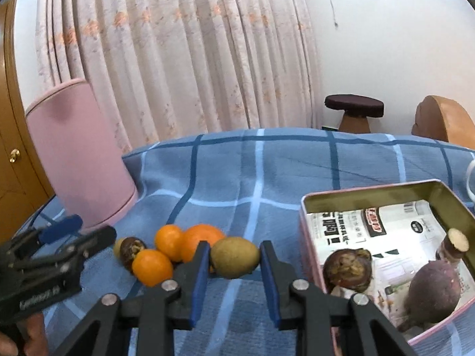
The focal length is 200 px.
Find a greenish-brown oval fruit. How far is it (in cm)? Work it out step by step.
Position in the image: (235, 257)
Edge pixels: (235, 236), (235, 278)
Size in the image = 278 - 236 = 42 px
Real size ≈ 2.4 cm
Distance from the camera = focal length * real size / size in the image = 200 * 2.4 / 42 = 11.4 cm
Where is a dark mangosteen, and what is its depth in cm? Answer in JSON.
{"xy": [348, 269], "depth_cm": 12.6}
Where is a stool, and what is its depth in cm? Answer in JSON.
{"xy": [353, 106], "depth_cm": 147.1}
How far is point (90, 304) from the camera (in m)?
0.155
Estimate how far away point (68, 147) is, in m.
0.201
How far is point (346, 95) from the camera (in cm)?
170.0
